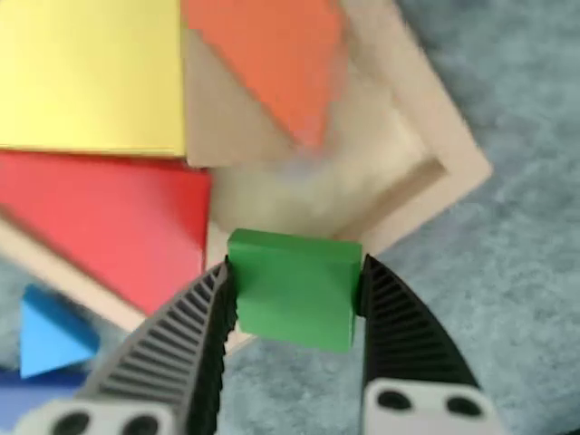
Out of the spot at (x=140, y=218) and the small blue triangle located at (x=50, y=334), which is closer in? the spot at (x=140, y=218)
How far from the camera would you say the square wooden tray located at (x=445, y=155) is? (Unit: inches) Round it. ~4 in
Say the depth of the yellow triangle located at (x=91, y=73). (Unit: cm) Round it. ~9 cm
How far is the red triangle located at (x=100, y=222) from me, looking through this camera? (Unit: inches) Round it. ~4 in
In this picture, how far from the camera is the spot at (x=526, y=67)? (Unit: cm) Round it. ~9 cm
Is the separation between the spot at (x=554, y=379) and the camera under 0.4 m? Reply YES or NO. YES
